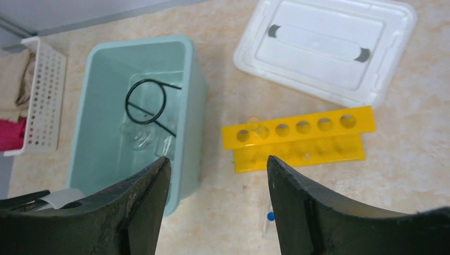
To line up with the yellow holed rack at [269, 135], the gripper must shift right.
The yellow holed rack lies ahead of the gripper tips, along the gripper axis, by 15 cm.
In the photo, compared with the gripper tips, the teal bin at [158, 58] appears higher.
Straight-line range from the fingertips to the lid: 41 cm.
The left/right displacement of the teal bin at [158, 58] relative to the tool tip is 12 cm to the left.
